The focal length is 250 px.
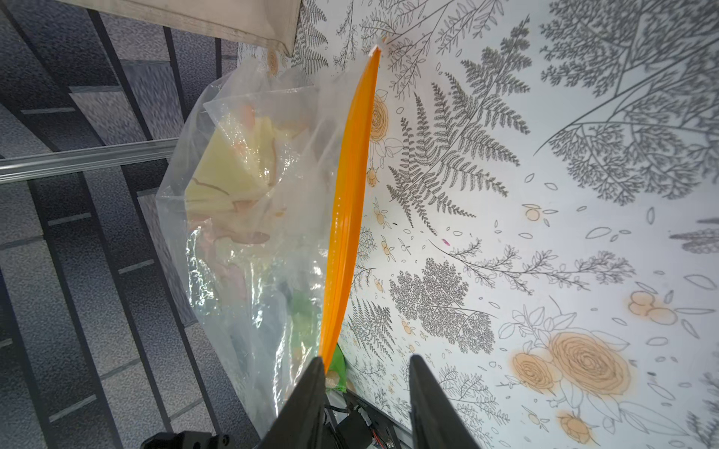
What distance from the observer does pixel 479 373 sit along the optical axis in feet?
0.762

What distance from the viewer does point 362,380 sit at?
1.563 feet

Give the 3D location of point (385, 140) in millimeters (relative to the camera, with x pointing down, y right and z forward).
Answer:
(-77, 22, 241)

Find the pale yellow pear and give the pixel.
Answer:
(229,170)

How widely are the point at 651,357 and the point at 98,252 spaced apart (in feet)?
3.054

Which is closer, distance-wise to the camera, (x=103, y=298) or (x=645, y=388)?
(x=645, y=388)

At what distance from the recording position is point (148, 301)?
633 millimetres

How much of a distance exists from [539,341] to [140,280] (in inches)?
32.62

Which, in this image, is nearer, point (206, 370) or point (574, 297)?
point (574, 297)

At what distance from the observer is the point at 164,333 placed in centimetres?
63.2

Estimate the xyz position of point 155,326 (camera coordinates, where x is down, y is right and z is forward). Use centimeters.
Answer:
(23.2, -51.8, 62.7)

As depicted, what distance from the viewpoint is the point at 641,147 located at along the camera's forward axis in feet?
0.373

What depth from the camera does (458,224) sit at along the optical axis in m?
0.203

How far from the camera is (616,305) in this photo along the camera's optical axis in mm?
137

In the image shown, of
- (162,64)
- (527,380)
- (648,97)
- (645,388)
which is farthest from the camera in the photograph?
(162,64)

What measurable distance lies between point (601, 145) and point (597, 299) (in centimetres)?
8.0

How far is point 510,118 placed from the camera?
0.498 feet

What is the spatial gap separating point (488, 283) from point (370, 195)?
0.147 meters
